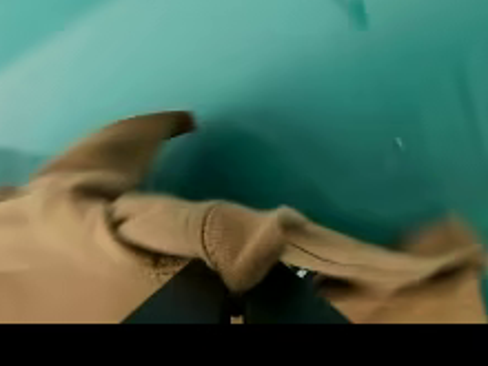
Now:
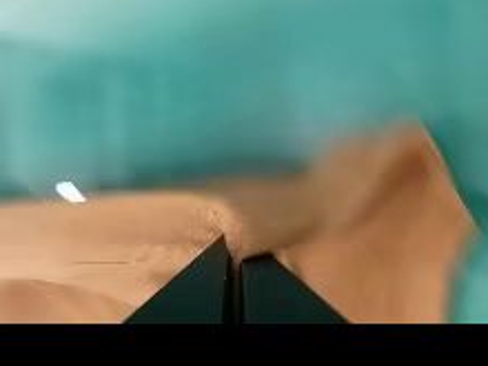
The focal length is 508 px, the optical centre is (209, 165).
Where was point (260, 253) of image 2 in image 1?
on the gripper
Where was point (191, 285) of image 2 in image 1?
on the gripper
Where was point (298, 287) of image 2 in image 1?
on the gripper
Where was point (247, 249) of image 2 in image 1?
on the gripper
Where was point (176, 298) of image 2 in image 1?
on the gripper
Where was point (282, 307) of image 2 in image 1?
on the gripper
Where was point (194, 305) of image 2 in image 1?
on the gripper
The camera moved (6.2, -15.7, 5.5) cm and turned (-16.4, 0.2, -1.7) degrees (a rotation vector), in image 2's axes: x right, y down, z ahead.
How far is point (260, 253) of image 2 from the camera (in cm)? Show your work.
Same point in image 1: it moves with the camera, so can't triangulate
Depth ≈ 14.6 cm
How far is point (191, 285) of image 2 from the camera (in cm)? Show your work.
Same point in image 1: it moves with the camera, so can't triangulate
Depth ≈ 12.4 cm
